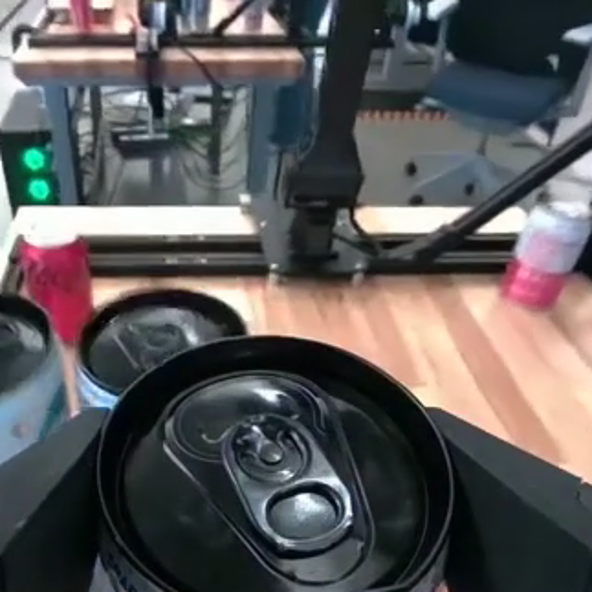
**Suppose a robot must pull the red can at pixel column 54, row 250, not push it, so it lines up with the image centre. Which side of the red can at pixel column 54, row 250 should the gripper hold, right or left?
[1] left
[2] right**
2

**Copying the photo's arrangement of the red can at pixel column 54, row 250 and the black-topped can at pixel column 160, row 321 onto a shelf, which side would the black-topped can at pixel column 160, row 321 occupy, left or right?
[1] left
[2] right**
2

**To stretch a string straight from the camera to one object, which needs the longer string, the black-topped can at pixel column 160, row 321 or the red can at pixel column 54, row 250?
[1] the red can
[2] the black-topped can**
1

